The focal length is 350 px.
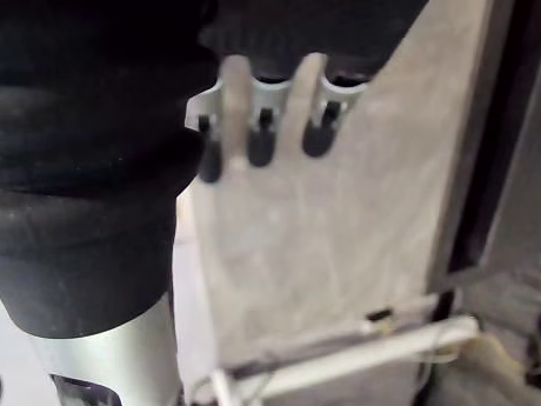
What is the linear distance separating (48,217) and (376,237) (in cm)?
19.3

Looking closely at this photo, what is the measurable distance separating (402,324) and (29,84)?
3.227 ft

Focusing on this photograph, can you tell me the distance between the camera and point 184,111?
0.066 metres

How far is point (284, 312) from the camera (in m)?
0.217

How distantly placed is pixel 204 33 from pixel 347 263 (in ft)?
0.595

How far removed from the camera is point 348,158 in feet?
0.614

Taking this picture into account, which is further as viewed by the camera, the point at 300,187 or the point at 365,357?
the point at 365,357

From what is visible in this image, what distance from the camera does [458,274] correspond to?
26.8 cm

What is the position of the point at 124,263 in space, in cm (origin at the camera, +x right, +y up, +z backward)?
(-3.0, -1.2, -6.9)

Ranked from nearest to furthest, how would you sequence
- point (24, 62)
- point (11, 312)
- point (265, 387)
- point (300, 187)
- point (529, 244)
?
point (24, 62) → point (11, 312) → point (300, 187) → point (529, 244) → point (265, 387)

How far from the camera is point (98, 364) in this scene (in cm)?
7.7

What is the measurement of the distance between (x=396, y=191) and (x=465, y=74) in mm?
68

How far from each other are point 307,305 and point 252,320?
0.120 feet

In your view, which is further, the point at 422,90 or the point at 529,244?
the point at 529,244

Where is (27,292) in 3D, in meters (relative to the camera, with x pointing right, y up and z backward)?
(-0.048, -0.018, -0.065)

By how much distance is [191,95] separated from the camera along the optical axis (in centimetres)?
6.4

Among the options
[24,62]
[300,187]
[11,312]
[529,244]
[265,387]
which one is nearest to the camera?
[24,62]

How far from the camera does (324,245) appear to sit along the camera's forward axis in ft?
0.677

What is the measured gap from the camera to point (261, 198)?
17.8cm

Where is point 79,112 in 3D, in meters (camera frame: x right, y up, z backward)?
(-0.028, 0.013, -0.050)

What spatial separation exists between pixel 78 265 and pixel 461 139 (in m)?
0.210

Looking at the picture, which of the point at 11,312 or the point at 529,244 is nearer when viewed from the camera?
the point at 11,312

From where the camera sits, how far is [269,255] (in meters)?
0.196
